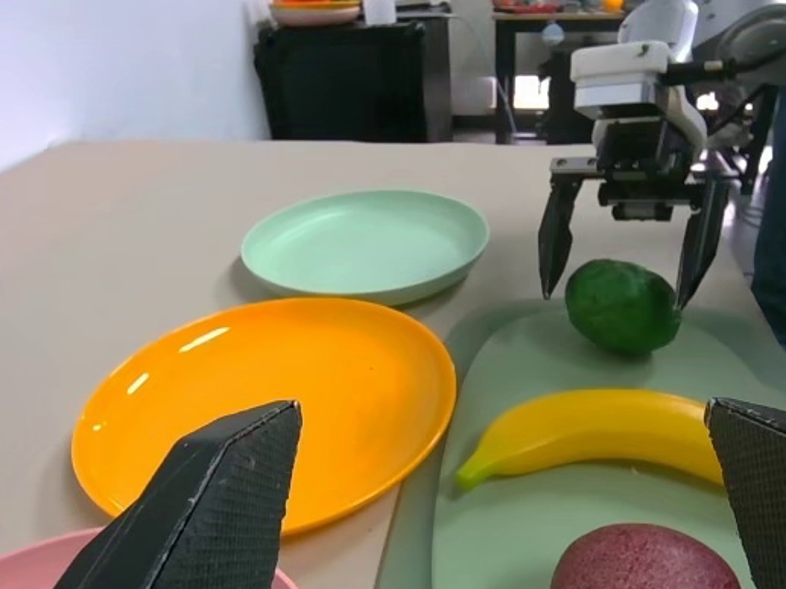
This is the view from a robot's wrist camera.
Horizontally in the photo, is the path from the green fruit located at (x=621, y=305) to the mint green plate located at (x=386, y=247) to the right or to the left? left
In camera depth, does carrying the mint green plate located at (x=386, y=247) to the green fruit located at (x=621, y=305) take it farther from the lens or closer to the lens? closer
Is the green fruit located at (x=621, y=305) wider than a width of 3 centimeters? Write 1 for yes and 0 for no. 1
